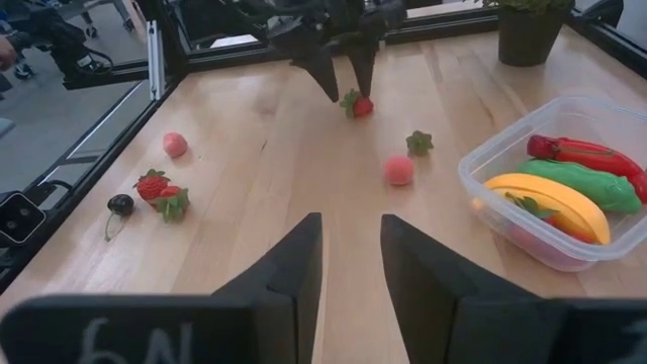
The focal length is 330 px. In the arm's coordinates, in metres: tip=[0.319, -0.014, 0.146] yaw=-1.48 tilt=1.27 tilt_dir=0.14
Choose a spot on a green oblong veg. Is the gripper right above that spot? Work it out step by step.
Green oblong veg: at (580, 184)
Spot straight below the gripper: below the picture
Offset right in the picture ≈ 0.189 m
Offset up in the picture ≈ 0.133 m
Picture right, in the arm's axes = (cos(yaw), sin(yaw)) = (cos(-1.48), sin(-1.48)) = (0.091, -0.996)
Picture up, in the arm's axes = (-sin(yaw), cos(yaw)) = (0.996, 0.091)
Move = offset right × picture right + offset up × picture up = 0.189 × (0.091, -0.996) + 0.133 × (0.996, 0.091) = (0.150, -0.176) m
Target = tip + move = (0.319, -0.014) + (0.150, -0.176) = (0.469, -0.190) m
Length of the move = √(0.150² + (-0.176)²) = 0.231 m
Lined up (within 0.02 m)? 0.231 ≥ 0.02, so no
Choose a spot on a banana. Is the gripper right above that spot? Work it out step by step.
Banana: at (543, 200)
Spot straight below the gripper: below the picture
Offset right in the picture ≈ 0.150 m
Offset up in the picture ≈ 0.118 m
Picture right, in the arm's axes = (cos(yaw), sin(yaw)) = (cos(-1.48), sin(-1.48)) = (0.091, -0.996)
Picture up, in the arm's axes = (-sin(yaw), cos(yaw)) = (0.996, 0.091)
Move = offset right × picture right + offset up × picture up = 0.150 × (0.091, -0.996) + 0.118 × (0.996, 0.091) = (0.131, -0.139) m
Target = tip + move = (0.319, -0.014) + (0.131, -0.139) = (0.450, -0.153) m
Length of the move = √(0.131² + (-0.139)²) = 0.191 m
Lined up (within 0.02 m)? 0.191 ≥ 0.02, so no
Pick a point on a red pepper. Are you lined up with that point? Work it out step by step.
Red pepper: at (585, 155)
Spot straight below the gripper: below the picture
Offset right in the picture ≈ 0.212 m
Offset up in the picture ≈ 0.166 m
Picture right, in the arm's axes = (cos(yaw), sin(yaw)) = (cos(-1.48), sin(-1.48)) = (0.091, -0.996)
Picture up, in the arm's axes = (-sin(yaw), cos(yaw)) = (0.996, 0.091)
Move = offset right × picture right + offset up × picture up = 0.212 × (0.091, -0.996) + 0.166 × (0.996, 0.091) = (0.185, -0.196) m
Target = tip + move = (0.319, -0.014) + (0.185, -0.196) = (0.504, -0.210) m
Length of the move = √(0.185² + (-0.196)²) = 0.270 m
Lined up (within 0.02 m)? 0.270 ≥ 0.02, so no
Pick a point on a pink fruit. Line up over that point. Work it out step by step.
Pink fruit: at (398, 169)
Spot straight below the gripper: below the picture
Offset right in the picture ≈ 0.049 m
Offset up in the picture ≈ 0.192 m
Picture right, in the arm's axes = (cos(yaw), sin(yaw)) = (cos(-1.48), sin(-1.48)) = (0.091, -0.996)
Picture up, in the arm's axes = (-sin(yaw), cos(yaw)) = (0.996, 0.091)
Move = offset right × picture right + offset up × picture up = 0.049 × (0.091, -0.996) + 0.192 × (0.996, 0.091) = (0.196, -0.031) m
Target = tip + move = (0.319, -0.014) + (0.196, -0.031) = (0.515, -0.045) m
Length of the move = √(0.196² + (-0.031)²) = 0.198 m
Lined up before moving (within 0.02 m)? 0.198 ≥ 0.02, so no
